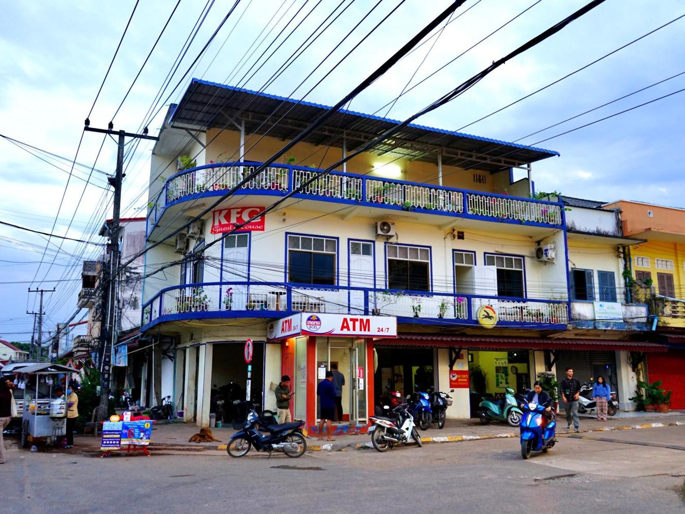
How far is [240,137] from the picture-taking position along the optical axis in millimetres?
21223

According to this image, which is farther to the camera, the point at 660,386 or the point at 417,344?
the point at 660,386

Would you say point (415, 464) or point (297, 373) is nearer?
point (415, 464)

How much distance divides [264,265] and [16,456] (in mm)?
8709

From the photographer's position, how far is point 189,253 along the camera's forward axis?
21660mm

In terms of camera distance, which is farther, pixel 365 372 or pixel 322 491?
pixel 365 372

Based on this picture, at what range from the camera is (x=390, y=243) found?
2133 cm

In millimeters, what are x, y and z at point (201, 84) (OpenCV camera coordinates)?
(-4321, -5263, 18055)

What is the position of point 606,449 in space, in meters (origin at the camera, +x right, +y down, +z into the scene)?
(5.68, 4.12, 12.85)

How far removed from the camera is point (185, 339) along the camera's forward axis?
22124 mm

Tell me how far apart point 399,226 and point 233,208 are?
19.8 feet

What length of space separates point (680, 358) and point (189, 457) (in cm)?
2209

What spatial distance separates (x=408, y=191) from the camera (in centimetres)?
2073

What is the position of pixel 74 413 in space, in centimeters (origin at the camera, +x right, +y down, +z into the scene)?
(-687, 401, 1514)

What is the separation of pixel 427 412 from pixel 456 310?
4.70 metres

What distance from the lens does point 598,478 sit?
366 inches

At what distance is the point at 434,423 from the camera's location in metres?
18.2

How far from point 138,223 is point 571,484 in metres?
26.8

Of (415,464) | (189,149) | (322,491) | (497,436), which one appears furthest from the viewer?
(189,149)

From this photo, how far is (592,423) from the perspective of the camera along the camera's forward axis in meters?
18.6

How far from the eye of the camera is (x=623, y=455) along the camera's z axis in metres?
11.8

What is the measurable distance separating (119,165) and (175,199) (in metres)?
2.40

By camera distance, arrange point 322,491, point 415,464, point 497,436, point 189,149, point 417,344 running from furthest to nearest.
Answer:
1. point 189,149
2. point 417,344
3. point 497,436
4. point 415,464
5. point 322,491
